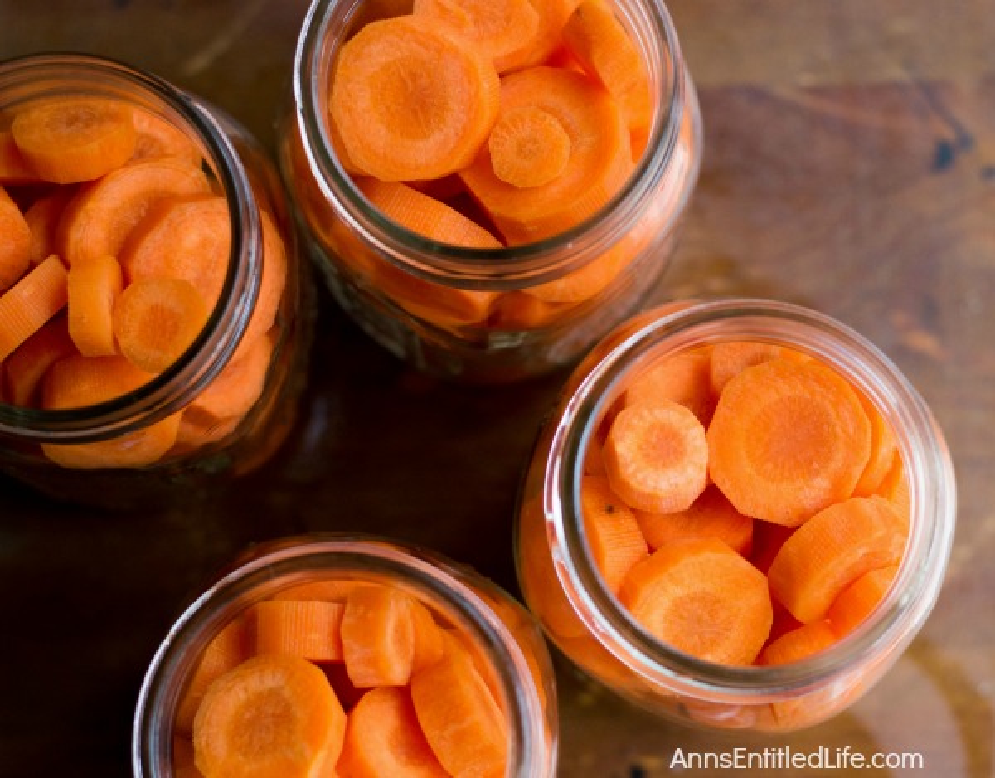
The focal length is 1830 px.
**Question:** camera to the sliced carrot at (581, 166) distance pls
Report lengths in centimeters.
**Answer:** 37.2cm

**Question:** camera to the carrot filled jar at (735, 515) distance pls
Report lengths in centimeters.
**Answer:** 37.6cm

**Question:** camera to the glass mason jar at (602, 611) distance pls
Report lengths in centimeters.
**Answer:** 35.2cm

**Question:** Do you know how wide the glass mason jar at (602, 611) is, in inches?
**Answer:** 3.5in

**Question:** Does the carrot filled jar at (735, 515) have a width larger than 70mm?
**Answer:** yes

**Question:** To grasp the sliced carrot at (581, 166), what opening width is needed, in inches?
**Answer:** 1.4in

